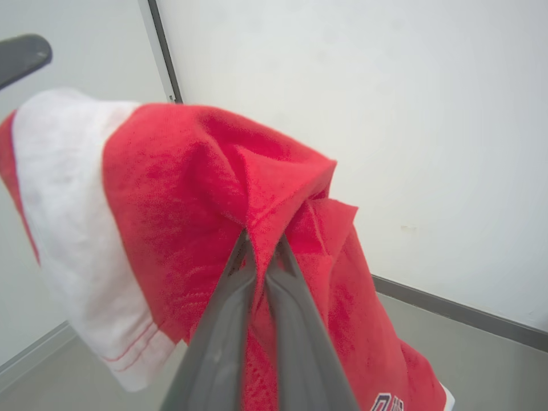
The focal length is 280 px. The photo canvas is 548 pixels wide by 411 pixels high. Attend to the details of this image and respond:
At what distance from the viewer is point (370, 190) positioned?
0.606 metres

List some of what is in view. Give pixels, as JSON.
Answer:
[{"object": "clothing", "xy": [181, 188]}]

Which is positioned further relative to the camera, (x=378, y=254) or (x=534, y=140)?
(x=378, y=254)

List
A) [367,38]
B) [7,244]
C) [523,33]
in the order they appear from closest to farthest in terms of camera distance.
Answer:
[523,33] < [367,38] < [7,244]

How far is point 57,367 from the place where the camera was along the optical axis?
0.649m

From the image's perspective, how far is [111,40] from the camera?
0.707 metres

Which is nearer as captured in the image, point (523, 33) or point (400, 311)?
point (523, 33)

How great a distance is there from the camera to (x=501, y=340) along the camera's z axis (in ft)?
1.779

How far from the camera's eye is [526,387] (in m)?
0.455

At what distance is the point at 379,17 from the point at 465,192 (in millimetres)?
326

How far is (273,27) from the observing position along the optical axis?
23.17 inches

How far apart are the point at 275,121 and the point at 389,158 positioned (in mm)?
283

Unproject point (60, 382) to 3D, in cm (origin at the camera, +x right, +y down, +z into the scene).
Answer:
(-52.0, 42.9, 61.7)

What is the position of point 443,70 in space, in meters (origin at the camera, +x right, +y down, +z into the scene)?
(0.260, -0.208, 0.433)

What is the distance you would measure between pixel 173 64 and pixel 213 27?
207 mm

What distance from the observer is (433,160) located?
0.496 m

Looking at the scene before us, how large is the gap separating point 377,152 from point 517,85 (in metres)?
0.231

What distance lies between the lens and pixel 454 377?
0.502 m
